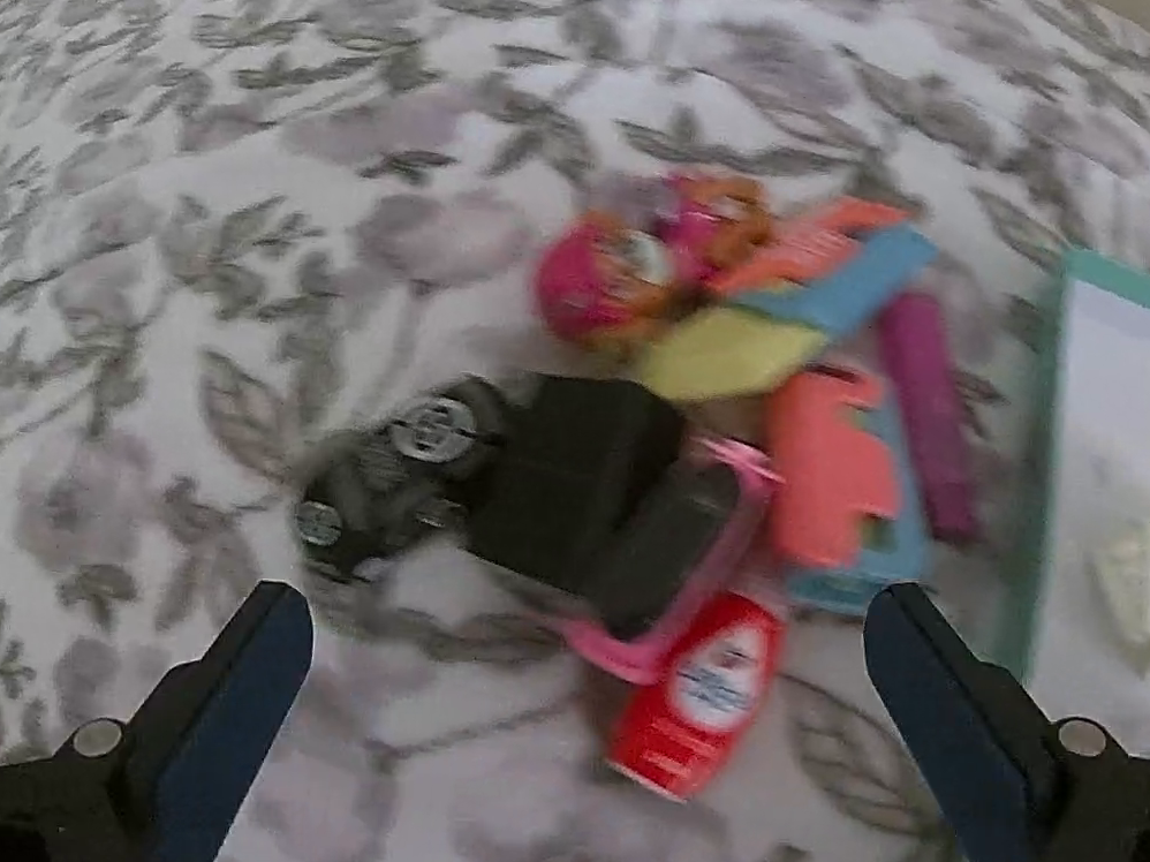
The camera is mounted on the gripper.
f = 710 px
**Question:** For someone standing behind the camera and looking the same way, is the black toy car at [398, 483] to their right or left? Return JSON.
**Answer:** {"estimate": "left"}

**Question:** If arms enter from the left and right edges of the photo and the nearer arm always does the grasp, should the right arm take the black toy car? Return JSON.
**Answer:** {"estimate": "no"}

